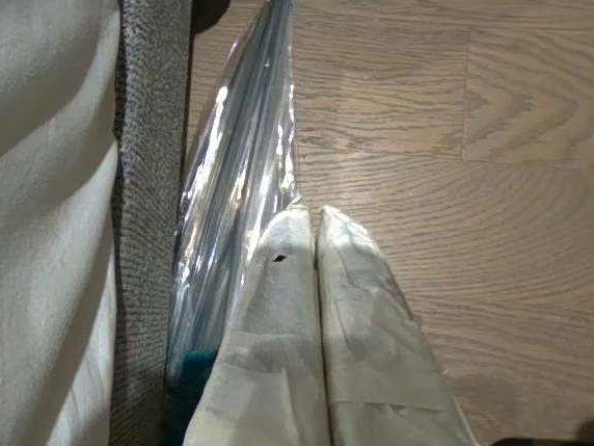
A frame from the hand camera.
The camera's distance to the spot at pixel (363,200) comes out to 0.649 meters.
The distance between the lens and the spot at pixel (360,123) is 0.655 meters.
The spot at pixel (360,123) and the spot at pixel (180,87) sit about 0.226 meters from each other.
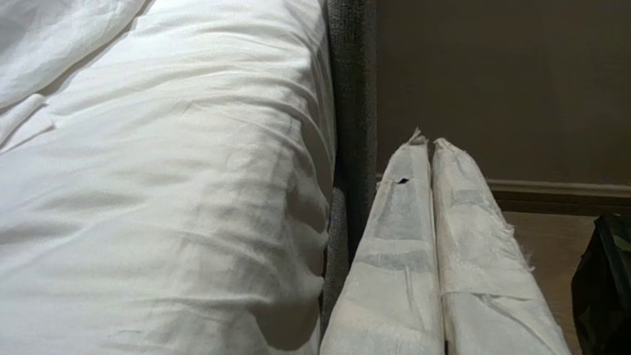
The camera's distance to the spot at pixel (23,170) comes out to 0.338 meters.
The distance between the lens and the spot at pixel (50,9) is 0.434 meters.
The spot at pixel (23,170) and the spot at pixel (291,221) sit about 0.179 meters from each other.
